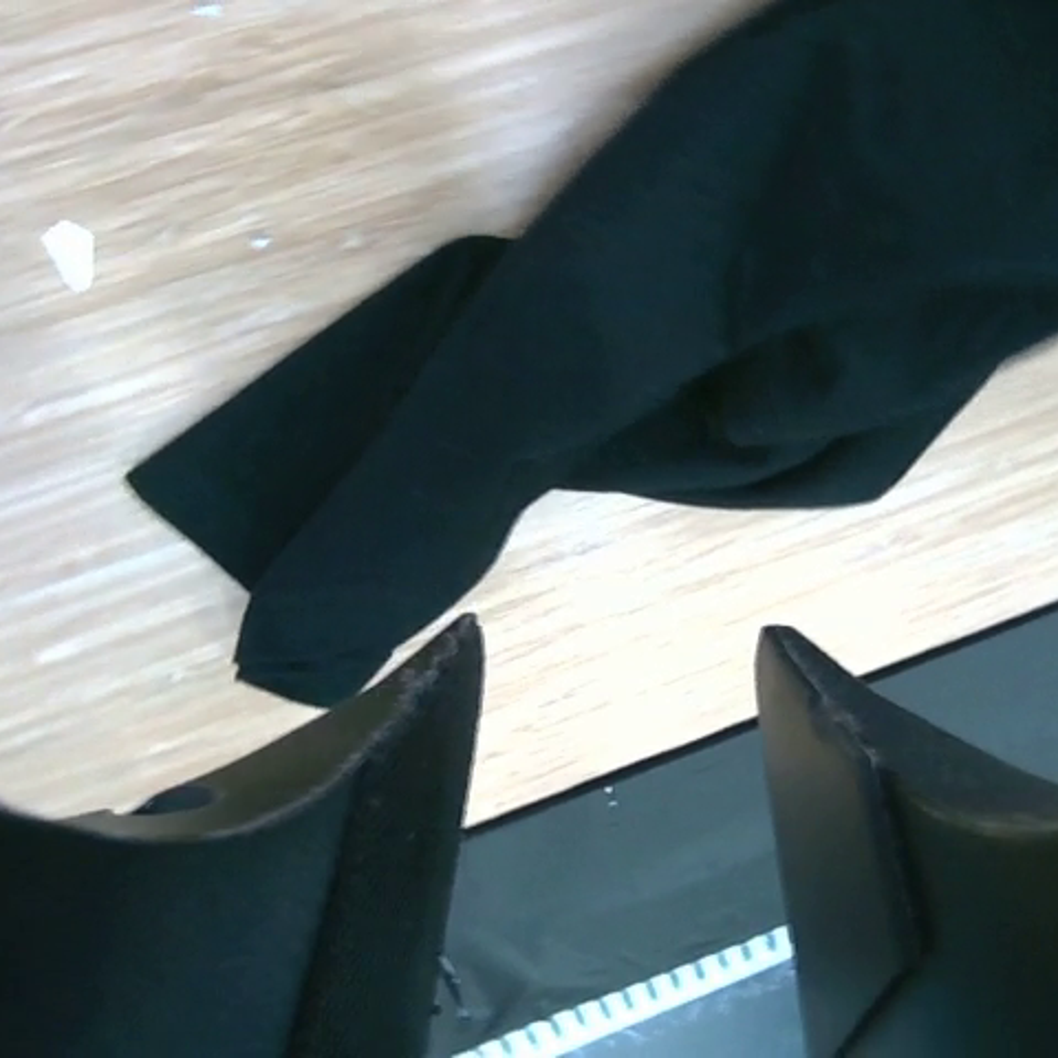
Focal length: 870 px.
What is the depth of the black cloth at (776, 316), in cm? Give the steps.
Real size ≈ 14.2 cm
Endpoints: (631, 119), (897, 479)
Apparent size = sqrt((897 - 631)^2 + (479 - 119)^2) = 448 px
Distance = focal length * real size / apparent size = 870 * 14.2 / 448 = 27.6 cm
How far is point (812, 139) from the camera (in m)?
0.249
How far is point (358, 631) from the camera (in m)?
0.271
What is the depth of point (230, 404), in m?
0.247
